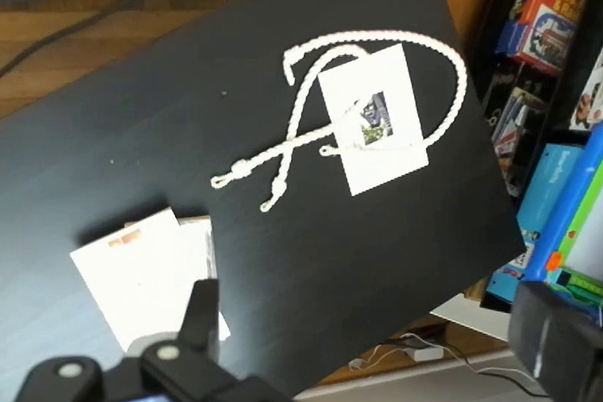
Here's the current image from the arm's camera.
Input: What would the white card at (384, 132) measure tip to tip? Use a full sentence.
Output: The actual length of the white card at (384, 132) is close to 17.8 centimetres.
